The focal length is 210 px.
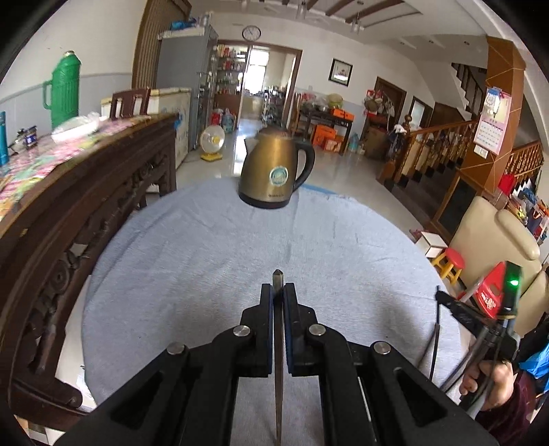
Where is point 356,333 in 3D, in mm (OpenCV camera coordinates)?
(144, 170, 320)

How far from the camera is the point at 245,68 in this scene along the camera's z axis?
3.239 m

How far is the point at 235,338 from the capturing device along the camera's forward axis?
76mm

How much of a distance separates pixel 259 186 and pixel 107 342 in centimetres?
48.8

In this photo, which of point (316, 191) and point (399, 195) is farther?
point (399, 195)

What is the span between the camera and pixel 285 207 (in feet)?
1.971

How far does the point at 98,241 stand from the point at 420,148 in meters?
3.614

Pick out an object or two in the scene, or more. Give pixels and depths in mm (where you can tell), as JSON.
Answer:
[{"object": "grey cloth", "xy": [206, 247], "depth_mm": 421}, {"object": "thin metal rod", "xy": [277, 279]}]

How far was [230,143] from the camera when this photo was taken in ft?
10.041

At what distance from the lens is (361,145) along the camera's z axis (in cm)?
426.0

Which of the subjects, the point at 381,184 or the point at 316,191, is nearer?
the point at 316,191

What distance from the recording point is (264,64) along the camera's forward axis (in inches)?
133.14

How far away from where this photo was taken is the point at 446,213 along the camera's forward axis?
5.769 feet

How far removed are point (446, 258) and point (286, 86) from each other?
4.355 metres

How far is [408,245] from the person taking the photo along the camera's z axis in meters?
0.572

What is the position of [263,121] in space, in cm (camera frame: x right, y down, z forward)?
(-24.8, -260.6, 429.2)

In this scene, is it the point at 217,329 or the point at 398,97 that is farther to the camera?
the point at 398,97

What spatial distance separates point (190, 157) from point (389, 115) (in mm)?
4639
